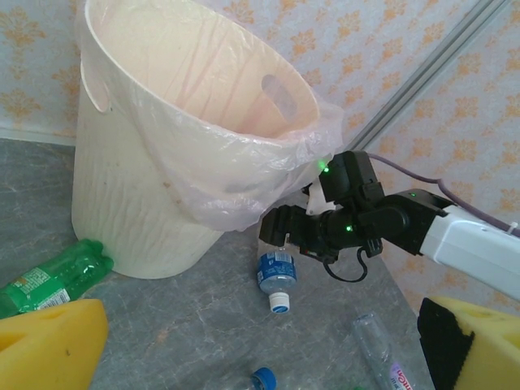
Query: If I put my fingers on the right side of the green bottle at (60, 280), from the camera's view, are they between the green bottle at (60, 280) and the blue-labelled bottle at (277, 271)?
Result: Yes.
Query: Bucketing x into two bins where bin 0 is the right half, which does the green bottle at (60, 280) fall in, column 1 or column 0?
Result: Column 1.
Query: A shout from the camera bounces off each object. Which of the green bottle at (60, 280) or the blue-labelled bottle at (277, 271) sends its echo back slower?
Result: The blue-labelled bottle.
